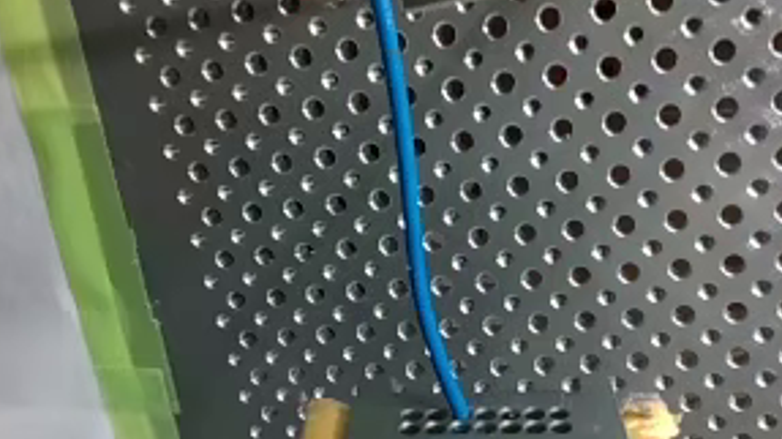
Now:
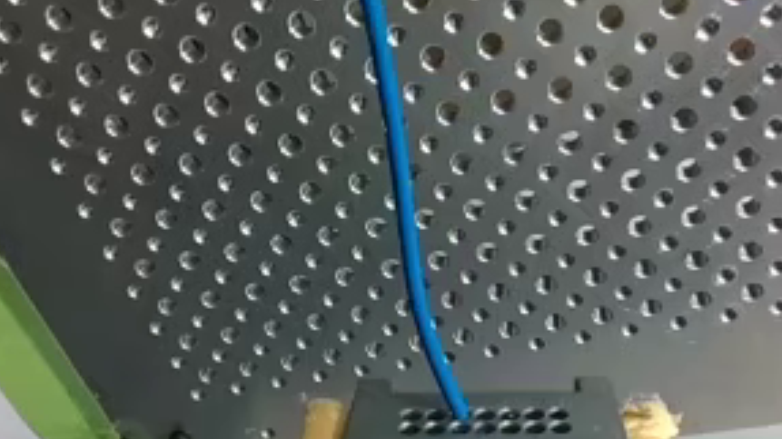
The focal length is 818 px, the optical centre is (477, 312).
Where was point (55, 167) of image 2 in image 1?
out of view
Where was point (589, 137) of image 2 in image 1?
out of view
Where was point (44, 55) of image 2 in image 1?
[279, 395]
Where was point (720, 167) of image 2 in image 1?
out of view
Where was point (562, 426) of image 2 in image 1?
on the gripper
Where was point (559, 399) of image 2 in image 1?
on the gripper
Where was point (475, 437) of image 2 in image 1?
on the gripper
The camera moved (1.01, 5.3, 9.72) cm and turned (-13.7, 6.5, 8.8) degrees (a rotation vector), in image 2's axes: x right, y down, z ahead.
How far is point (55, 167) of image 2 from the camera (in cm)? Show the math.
In image 1: out of view, so can't triangulate
Depth by eye ≈ 31.1 cm
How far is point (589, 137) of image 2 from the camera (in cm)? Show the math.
In image 1: out of view, so can't triangulate
Depth by eye ≈ 29.2 cm
